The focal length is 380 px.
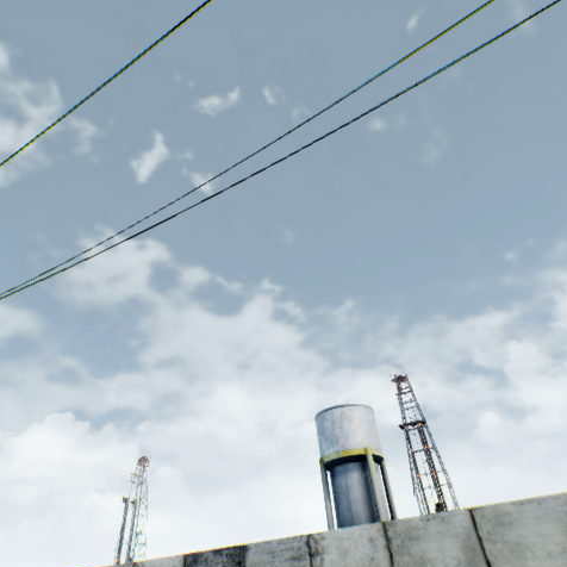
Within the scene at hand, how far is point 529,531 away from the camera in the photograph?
178 inches

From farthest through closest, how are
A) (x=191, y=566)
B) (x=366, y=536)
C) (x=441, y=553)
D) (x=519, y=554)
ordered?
(x=191, y=566)
(x=366, y=536)
(x=441, y=553)
(x=519, y=554)

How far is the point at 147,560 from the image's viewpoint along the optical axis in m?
6.81

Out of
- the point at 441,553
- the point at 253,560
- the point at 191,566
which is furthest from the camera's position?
the point at 191,566

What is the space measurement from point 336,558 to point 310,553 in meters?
0.43

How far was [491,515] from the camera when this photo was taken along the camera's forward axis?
15.7 feet

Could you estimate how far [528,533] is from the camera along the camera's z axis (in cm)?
451

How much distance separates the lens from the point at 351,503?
2175cm

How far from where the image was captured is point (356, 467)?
75.1 feet

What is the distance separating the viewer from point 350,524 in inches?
834

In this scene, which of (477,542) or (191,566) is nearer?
(477,542)

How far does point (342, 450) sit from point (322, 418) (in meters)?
2.66

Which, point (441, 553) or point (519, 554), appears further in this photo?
point (441, 553)

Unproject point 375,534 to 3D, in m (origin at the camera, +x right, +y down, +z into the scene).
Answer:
(1.33, 3.73, 5.28)

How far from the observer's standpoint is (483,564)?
4.55 m

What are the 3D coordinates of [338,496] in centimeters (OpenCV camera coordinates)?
(339, 1347, 2251)

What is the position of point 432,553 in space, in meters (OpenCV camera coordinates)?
(1.98, 3.69, 4.85)

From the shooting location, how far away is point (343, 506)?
21.9 m

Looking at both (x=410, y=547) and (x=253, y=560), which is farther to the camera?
(x=253, y=560)

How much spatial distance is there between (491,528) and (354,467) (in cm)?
2022

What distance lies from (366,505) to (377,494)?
0.93 meters

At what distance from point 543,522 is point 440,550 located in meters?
1.32

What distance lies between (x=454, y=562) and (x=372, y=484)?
19.5m
